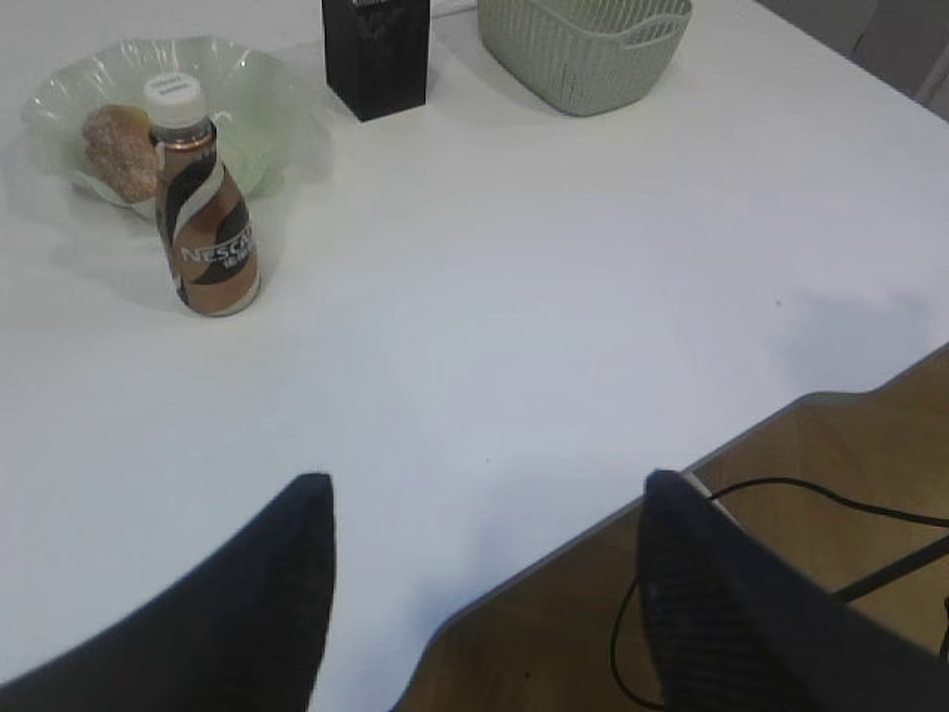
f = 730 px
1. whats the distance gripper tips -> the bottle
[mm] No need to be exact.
385 mm
